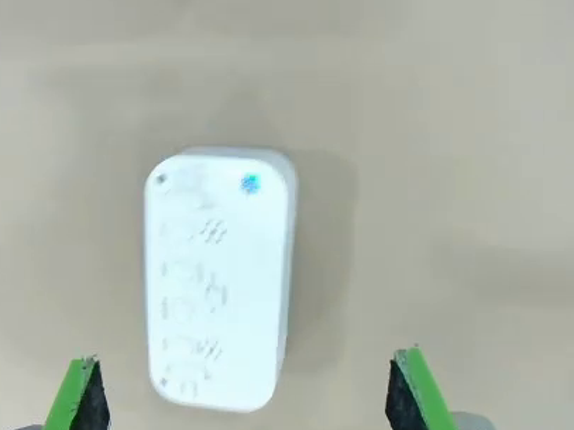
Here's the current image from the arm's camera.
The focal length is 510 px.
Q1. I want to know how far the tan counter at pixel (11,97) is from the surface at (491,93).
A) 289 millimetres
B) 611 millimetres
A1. A) 289 millimetres

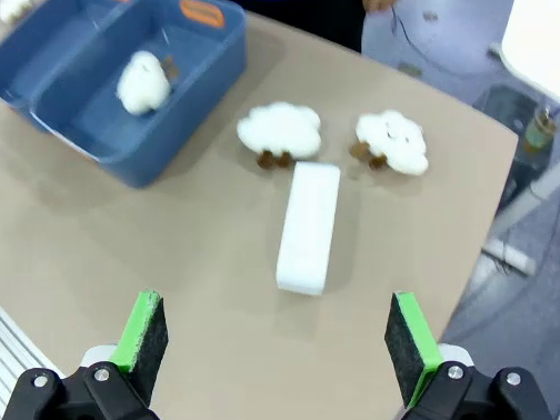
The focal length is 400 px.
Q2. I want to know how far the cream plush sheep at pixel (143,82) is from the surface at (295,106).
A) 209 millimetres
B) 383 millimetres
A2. A) 209 millimetres

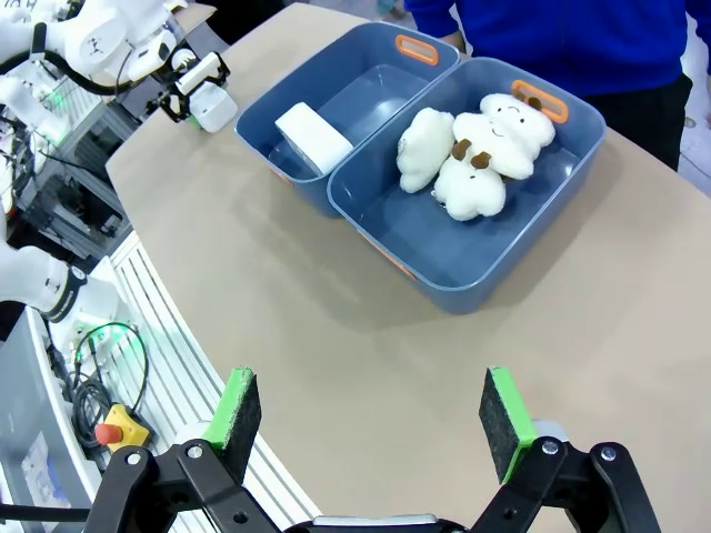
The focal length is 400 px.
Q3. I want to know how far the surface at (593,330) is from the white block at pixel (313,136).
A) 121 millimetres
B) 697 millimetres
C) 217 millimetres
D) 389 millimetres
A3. D) 389 millimetres

